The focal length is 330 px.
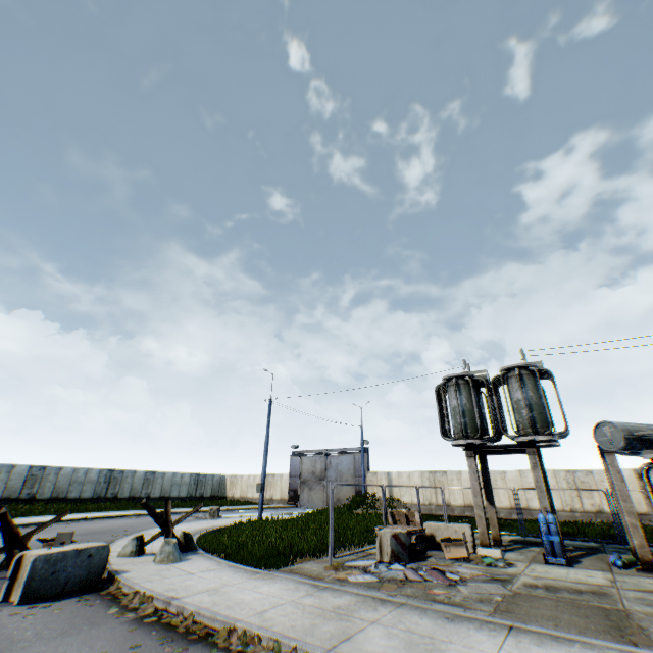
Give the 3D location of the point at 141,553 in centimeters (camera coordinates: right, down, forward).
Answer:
(-592, 725, 1043)

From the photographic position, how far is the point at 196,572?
8.45 m

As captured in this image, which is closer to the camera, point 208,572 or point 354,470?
point 208,572

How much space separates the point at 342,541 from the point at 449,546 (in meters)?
4.19

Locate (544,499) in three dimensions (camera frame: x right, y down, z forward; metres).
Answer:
(7.53, 5.98, 11.29)

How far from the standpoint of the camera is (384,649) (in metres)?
4.64

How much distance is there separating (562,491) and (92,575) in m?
30.8

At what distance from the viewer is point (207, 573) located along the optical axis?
8383 mm

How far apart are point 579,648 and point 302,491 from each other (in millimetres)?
38161

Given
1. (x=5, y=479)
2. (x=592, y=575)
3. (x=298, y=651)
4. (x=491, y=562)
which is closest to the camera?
(x=298, y=651)

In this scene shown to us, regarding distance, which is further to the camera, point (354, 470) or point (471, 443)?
point (354, 470)

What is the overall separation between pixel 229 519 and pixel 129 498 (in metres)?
22.8

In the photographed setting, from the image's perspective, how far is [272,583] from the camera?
7.70m

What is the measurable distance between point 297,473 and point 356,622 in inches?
1477

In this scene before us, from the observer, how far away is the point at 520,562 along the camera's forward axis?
10398mm

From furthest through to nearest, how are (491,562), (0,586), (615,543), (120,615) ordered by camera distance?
1. (615,543)
2. (491,562)
3. (0,586)
4. (120,615)

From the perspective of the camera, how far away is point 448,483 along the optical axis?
3041 centimetres

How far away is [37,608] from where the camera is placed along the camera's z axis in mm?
6457

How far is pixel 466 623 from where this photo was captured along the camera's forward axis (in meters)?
5.58

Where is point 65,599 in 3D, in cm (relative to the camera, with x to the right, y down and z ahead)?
(-558, 585, 699)

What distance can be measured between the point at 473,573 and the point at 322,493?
31.6 meters

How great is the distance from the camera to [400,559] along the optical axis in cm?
993

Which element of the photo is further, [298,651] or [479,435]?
[479,435]
